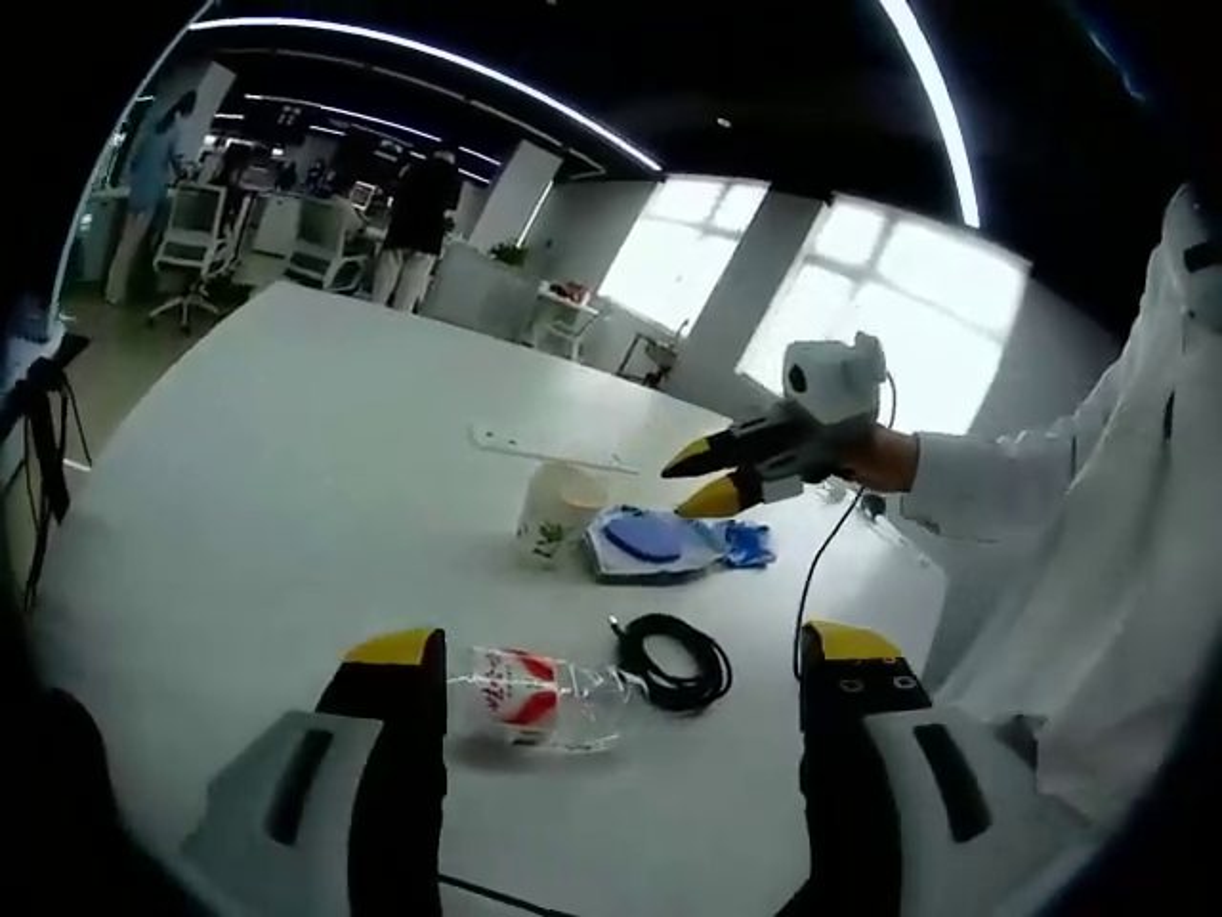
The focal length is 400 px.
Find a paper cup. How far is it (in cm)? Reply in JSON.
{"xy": [554, 514], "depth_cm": 32.8}
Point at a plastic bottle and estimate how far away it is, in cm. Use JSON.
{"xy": [510, 696], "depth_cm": 17.3}
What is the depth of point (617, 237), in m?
4.53
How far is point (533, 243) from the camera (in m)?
5.86
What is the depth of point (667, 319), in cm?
375.3
